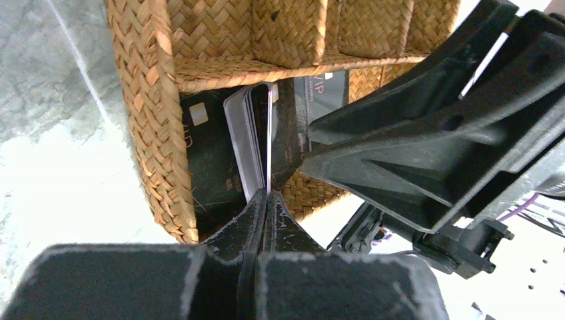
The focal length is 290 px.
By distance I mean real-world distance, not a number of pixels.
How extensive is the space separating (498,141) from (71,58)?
190 millimetres

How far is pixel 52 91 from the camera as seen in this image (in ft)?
0.43

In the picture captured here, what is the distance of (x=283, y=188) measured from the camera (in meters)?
0.23

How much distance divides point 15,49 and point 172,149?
78 mm

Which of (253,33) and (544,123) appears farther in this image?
(253,33)

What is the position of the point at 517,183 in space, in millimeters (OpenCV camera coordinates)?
(101, 9, 122)

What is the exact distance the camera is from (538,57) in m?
0.10

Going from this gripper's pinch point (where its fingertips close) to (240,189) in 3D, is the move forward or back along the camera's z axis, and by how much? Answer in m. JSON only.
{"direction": "forward", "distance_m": 0.036}

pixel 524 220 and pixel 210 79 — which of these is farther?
pixel 524 220

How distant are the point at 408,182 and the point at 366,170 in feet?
0.07

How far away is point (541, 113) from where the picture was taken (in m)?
0.10

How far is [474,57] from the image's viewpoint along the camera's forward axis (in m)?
0.14

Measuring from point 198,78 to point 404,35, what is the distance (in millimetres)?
150

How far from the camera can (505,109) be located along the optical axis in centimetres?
10.3

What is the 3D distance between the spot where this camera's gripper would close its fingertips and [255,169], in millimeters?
39

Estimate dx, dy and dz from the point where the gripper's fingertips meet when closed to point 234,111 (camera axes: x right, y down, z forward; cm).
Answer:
(-2.0, -4.5, 0.8)

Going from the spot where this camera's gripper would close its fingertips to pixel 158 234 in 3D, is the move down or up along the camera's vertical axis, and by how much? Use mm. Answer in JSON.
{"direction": "down", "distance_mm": 34}

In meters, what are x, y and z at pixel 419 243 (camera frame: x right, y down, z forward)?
(0.182, 0.107, 0.378)

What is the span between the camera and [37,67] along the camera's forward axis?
12.6 cm

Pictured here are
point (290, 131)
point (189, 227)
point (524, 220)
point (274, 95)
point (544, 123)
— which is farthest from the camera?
point (524, 220)

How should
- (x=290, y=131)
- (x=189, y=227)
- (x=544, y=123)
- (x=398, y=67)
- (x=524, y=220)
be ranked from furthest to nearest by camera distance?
(x=524, y=220) > (x=398, y=67) > (x=290, y=131) > (x=189, y=227) > (x=544, y=123)

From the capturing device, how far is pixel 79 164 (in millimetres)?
152

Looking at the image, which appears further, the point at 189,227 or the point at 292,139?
the point at 292,139

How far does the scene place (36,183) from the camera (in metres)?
0.14

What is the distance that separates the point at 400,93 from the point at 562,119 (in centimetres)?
7.1

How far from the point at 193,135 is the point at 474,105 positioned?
130 mm

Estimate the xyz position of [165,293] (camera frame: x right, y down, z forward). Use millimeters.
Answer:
(-13, 14, 31)
